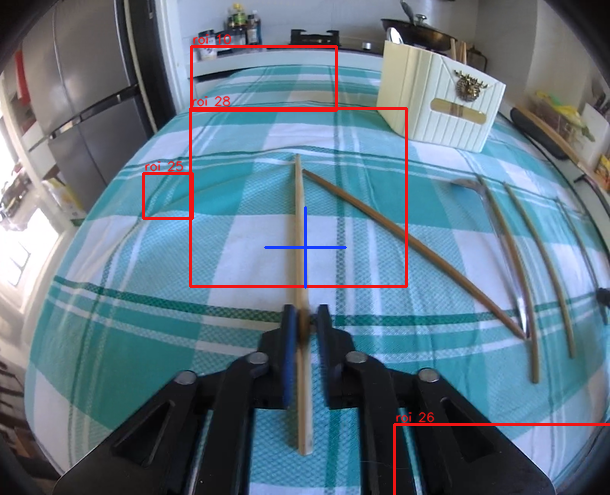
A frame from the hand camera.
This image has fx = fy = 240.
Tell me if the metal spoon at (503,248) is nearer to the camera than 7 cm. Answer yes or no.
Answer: no
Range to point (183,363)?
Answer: 10.9 cm
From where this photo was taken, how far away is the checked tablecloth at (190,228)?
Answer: 16.7 cm
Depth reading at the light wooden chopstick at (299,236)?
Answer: 15.9 cm
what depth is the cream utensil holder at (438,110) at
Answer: 21.4 cm
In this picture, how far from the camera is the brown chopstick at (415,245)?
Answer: 15.5 cm
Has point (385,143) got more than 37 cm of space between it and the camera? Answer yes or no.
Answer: no
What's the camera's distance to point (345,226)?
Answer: 16.7 cm
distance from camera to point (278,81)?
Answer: 42.7 cm
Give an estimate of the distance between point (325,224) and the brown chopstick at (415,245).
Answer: 6.7 cm
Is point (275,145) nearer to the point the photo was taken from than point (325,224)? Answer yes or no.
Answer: no
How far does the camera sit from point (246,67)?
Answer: 52.6 cm
